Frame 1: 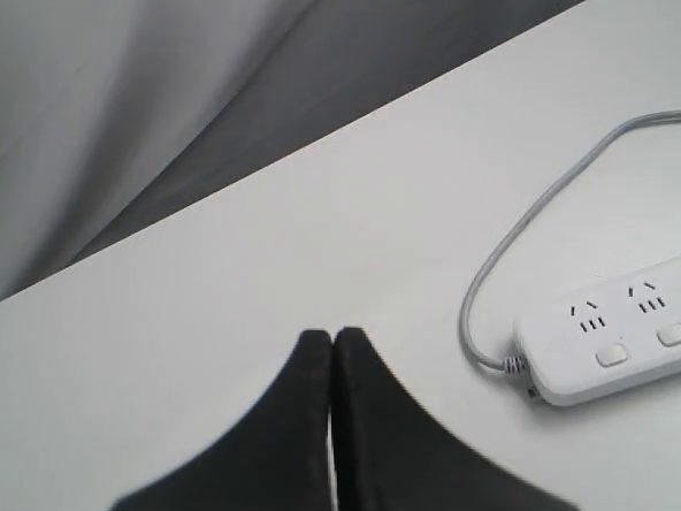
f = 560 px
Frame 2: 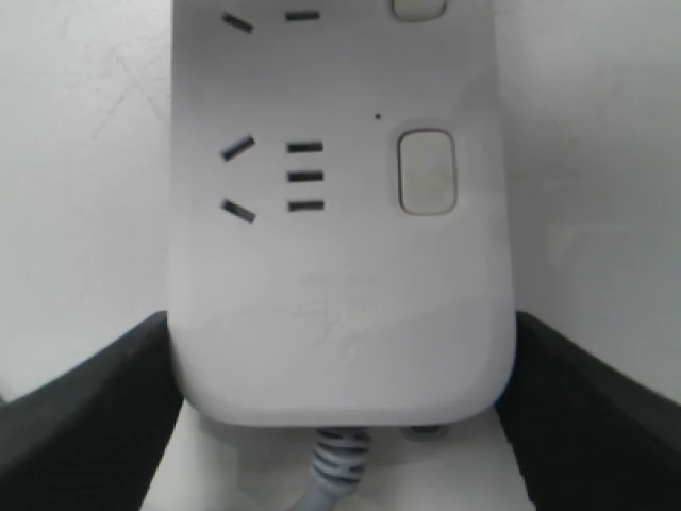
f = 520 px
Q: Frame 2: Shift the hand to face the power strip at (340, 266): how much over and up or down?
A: 0.0in to the left and 1.2in up.
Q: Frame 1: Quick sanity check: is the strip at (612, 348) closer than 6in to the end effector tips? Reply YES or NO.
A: NO
